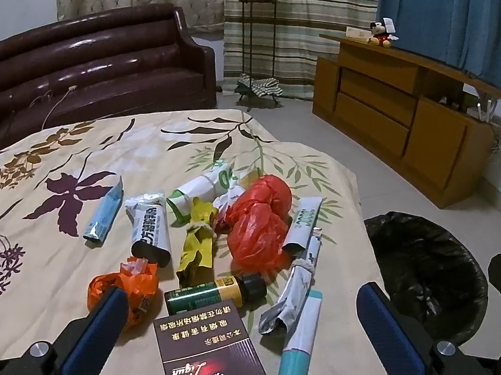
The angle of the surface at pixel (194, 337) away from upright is 89°.
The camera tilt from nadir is 55°.
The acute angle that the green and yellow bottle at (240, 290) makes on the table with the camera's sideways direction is 15°.
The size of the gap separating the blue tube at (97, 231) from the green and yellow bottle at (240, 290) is 10.4 cm.
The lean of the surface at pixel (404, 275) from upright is 32°.
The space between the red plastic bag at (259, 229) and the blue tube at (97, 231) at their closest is 11.6 cm.
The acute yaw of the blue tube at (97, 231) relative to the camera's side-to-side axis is 89°.
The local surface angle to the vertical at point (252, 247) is 60°.
